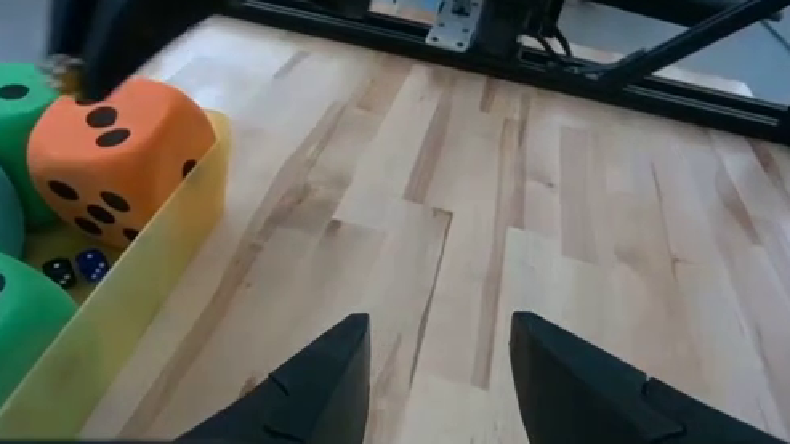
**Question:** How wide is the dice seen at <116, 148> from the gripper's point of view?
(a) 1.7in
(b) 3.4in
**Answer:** (b) 3.4in

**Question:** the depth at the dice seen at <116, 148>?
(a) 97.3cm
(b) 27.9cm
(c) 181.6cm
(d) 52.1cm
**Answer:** (b) 27.9cm

